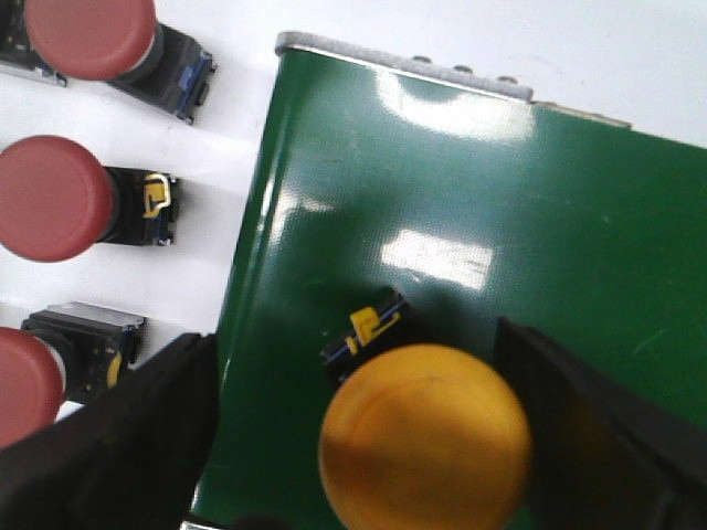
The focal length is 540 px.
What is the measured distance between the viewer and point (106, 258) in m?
0.236

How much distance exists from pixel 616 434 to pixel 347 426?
1.71 inches

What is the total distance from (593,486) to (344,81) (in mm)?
127

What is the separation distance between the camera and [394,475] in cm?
9.5

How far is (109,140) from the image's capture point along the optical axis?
0.234 metres

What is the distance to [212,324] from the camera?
0.237m

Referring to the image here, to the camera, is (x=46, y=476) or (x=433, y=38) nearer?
(x=46, y=476)

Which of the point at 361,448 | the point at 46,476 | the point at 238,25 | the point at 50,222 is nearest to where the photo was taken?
the point at 46,476

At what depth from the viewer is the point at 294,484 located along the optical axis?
0.171 meters

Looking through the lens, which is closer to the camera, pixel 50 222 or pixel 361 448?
pixel 361 448

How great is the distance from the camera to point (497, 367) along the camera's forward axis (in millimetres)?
124

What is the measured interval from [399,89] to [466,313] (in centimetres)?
7.2

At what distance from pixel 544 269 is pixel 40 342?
15.6 cm

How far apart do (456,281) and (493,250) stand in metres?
0.015

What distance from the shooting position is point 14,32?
19.6 centimetres

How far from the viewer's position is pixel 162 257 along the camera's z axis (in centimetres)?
23.6

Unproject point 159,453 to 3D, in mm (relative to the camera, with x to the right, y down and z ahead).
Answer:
(-31, 34, 87)

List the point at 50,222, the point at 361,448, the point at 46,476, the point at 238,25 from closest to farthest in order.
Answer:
the point at 46,476
the point at 361,448
the point at 50,222
the point at 238,25

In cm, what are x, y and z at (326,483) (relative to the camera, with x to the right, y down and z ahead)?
(-0.5, 4.4, 9.8)

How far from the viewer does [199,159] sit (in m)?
0.235

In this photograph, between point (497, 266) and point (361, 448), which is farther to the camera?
point (497, 266)

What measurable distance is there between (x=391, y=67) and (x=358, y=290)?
0.069m

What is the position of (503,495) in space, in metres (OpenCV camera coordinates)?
(0.026, 0.044, 0.094)
